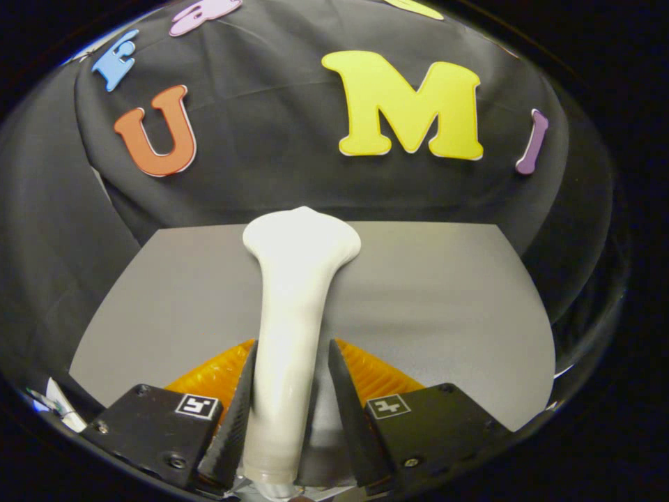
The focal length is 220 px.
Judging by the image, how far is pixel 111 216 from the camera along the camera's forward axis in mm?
456

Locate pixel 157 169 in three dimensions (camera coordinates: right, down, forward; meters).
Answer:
(-0.478, -0.271, 0.436)

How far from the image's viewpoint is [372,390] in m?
0.079

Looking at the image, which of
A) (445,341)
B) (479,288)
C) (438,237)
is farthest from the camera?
(438,237)

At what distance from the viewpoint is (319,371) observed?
138 millimetres

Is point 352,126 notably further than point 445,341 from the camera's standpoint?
Yes

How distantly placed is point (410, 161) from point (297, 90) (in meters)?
0.312

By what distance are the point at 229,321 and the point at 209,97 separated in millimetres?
529

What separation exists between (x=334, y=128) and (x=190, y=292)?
0.453 meters

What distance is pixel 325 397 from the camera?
0.120 metres

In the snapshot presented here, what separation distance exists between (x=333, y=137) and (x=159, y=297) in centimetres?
47.5

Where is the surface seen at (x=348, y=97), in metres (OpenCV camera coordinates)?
(0.047, -0.366, 0.360)

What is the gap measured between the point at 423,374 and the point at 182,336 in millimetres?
205

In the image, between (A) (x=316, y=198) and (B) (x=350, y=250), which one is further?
(A) (x=316, y=198)

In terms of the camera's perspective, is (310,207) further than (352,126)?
Yes

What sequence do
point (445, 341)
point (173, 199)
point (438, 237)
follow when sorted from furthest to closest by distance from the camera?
point (173, 199) → point (438, 237) → point (445, 341)

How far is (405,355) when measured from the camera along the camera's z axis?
14.4cm

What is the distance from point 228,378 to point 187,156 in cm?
59.2

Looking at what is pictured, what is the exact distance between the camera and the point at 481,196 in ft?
1.692

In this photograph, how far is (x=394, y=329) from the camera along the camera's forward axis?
164 mm

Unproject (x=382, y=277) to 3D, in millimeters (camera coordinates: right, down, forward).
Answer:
(47, 29, 210)

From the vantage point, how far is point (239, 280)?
211mm

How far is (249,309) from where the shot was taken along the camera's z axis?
18.3 cm
